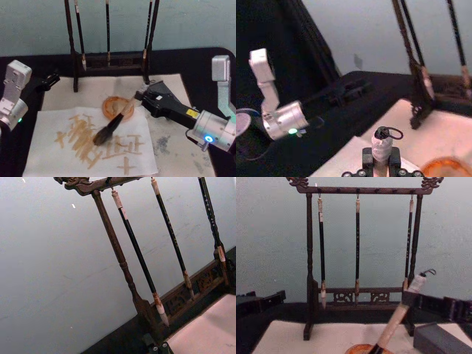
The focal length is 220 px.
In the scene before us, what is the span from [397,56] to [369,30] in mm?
141

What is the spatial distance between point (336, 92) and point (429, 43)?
31.6 centimetres

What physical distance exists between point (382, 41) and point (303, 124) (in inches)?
16.90

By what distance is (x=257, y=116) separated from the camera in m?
0.448

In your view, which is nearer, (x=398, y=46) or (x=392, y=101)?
(x=392, y=101)

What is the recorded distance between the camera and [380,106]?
0.616m

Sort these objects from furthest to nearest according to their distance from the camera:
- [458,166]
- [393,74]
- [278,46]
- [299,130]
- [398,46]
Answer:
1. [278,46]
2. [393,74]
3. [398,46]
4. [299,130]
5. [458,166]

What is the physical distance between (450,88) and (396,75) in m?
0.371

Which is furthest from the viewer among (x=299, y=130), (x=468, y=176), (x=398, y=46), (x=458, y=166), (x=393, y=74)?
(x=393, y=74)

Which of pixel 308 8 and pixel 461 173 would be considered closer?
pixel 461 173

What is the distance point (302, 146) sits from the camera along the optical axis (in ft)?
2.006

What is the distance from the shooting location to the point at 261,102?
977 millimetres

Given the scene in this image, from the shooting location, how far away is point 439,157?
1.155 feet

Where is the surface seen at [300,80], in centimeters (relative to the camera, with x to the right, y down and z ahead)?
(-25.5, -4.0, 106.1)

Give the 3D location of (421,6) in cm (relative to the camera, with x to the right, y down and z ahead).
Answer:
(17.3, -21.3, 54.5)

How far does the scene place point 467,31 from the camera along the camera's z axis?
1.591 feet

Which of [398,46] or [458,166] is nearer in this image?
[458,166]

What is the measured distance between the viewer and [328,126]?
0.650 meters

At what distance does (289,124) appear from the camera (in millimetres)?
433

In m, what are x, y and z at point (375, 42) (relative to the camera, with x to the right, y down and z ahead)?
(0.077, -0.165, 0.779)

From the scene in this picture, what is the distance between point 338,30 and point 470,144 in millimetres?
700

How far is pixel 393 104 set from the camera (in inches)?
23.53

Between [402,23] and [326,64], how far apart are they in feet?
2.392
